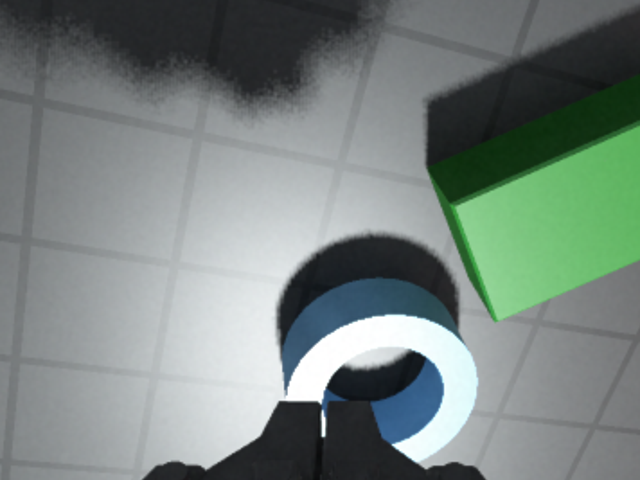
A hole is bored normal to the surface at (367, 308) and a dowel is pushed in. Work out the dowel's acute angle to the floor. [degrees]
0
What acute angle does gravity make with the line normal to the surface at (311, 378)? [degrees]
0
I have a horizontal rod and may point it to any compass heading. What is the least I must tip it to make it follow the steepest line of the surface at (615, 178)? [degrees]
0
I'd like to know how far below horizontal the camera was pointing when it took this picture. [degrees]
64
